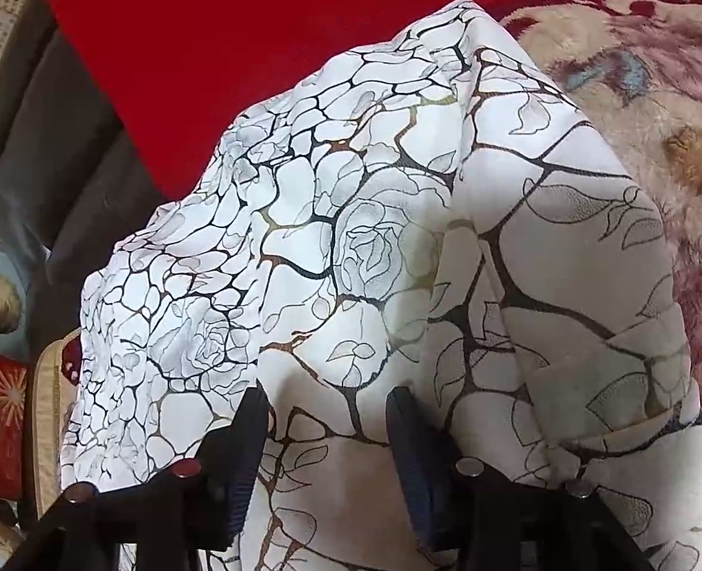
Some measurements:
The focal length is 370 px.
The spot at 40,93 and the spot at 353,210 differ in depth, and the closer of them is the spot at 353,210.
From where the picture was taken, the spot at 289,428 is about 5.5 in away.
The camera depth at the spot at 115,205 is 17.3 in.
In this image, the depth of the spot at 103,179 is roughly 17.5 in.
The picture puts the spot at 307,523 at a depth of 4.5 in.
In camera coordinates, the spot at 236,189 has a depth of 9.1 in.
